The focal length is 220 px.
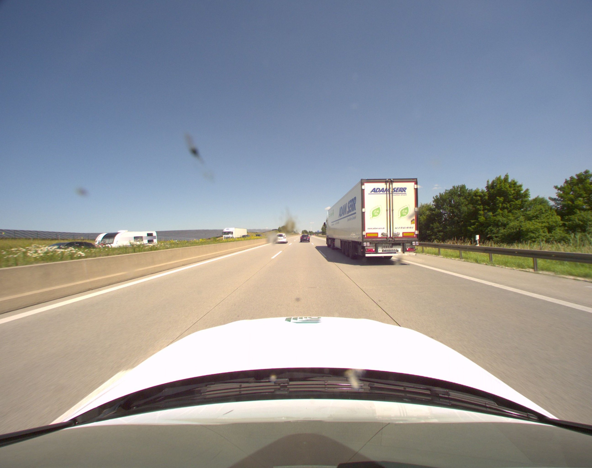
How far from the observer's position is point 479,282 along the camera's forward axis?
6.49 meters

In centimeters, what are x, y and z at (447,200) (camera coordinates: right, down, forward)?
(2836, -604, 4267)

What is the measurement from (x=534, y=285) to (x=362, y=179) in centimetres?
661

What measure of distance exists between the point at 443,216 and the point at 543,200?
548 inches

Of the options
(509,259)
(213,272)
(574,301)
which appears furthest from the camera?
(509,259)

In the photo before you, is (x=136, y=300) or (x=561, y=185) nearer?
(x=136, y=300)

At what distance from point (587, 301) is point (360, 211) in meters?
7.01

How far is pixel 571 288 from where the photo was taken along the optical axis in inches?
226

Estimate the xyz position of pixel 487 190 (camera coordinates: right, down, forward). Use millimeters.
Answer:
(30795, -6773, 36382)

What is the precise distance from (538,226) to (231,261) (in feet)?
112

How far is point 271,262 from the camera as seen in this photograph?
1202cm

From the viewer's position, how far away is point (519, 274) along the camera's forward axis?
763 cm

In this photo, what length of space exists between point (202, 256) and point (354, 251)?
9221mm

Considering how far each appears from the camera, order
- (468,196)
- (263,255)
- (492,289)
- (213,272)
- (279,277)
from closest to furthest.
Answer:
1. (492,289)
2. (279,277)
3. (213,272)
4. (263,255)
5. (468,196)

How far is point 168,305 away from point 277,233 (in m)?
29.4

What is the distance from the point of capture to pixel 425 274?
8004 millimetres

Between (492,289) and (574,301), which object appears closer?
(574,301)

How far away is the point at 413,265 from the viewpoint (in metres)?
10.1

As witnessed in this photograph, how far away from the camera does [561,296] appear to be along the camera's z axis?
507cm

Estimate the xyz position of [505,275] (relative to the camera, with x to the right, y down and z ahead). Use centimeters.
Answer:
(690, 143, 745)

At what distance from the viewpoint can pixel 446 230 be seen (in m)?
41.9

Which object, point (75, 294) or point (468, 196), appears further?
point (468, 196)

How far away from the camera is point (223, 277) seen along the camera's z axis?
799cm
